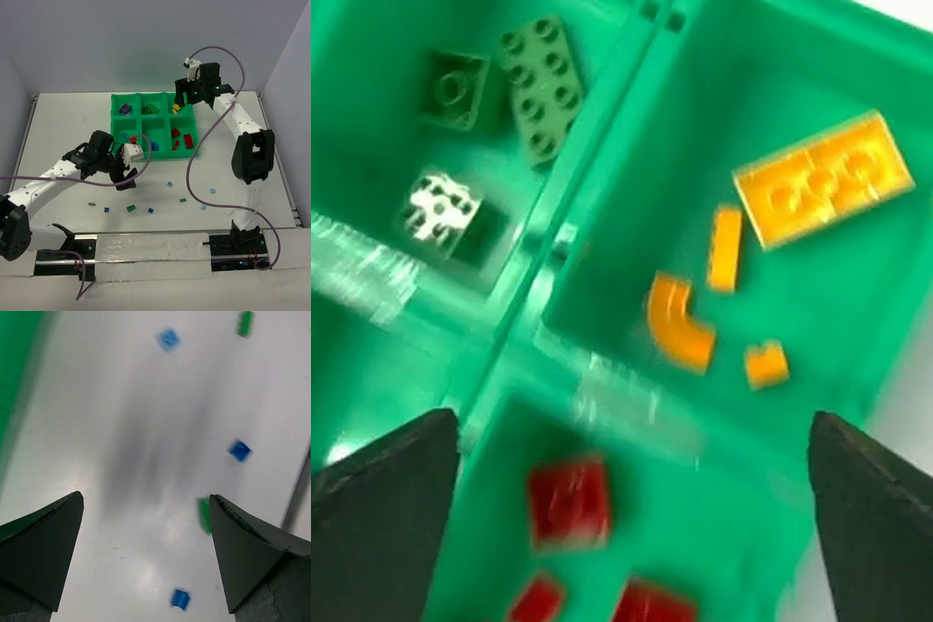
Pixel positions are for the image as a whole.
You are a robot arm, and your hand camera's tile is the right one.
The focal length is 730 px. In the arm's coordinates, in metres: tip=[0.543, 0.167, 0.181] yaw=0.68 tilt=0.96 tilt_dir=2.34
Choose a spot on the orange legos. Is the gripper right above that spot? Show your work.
Orange legos: pixel (826, 179)
Going straight down, the gripper lands at: (677, 416)
Offset right in the image ≈ 0.055 m
Offset up in the image ≈ 0.095 m
Image right, in the arm's axes = (cos(yaw), sin(yaw)) = (cos(0.68), sin(0.68)) = (0.778, 0.629)
Image up, in the arm's axes = (-sin(yaw), cos(yaw)) = (-0.629, 0.778)
Move = offset right × image right + offset up × image up = 0.055 × (0.778, 0.629) + 0.095 × (-0.629, 0.778) = (-0.017, 0.109) m
Target = tip + move = (0.543, 0.167) + (-0.017, 0.109) = (0.526, 0.276) m
Distance to move = √((-0.017)² + 0.109²) = 0.110 m
Lined up (within 0.02 m)? 0.110 ≥ 0.02, so no
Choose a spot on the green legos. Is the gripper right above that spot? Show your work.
Green legos: pixel (540, 73)
Going straight down, the gripper lands at: (677, 416)
Offset right in the image ≈ -0.068 m
Offset up in the image ≈ 0.149 m
Image right, in the arm's axes = (cos(yaw), sin(yaw)) = (cos(0.68), sin(0.68)) = (0.778, 0.629)
Image up, in the arm's axes = (-sin(yaw), cos(yaw)) = (-0.629, 0.778)
Move = offset right × image right + offset up × image up = -0.068 × (0.778, 0.629) + 0.149 × (-0.629, 0.778) = (-0.147, 0.073) m
Target = tip + move = (0.543, 0.167) + (-0.147, 0.073) = (0.396, 0.240) m
Distance to move = √((-0.147)² + 0.073²) = 0.164 m
Lined up (within 0.02 m)? 0.164 ≥ 0.02, so no
